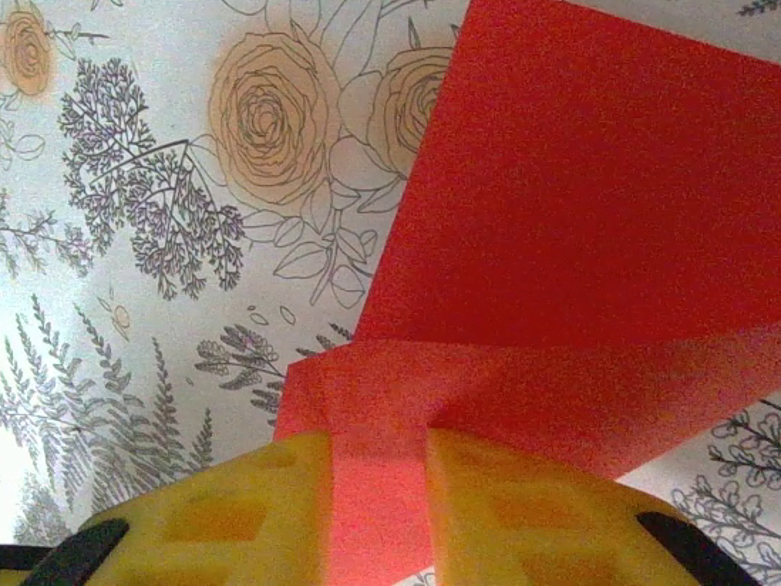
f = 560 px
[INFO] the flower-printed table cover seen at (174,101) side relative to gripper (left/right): left
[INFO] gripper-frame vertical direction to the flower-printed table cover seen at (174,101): up
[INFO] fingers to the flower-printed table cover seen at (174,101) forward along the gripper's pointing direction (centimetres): 7.7
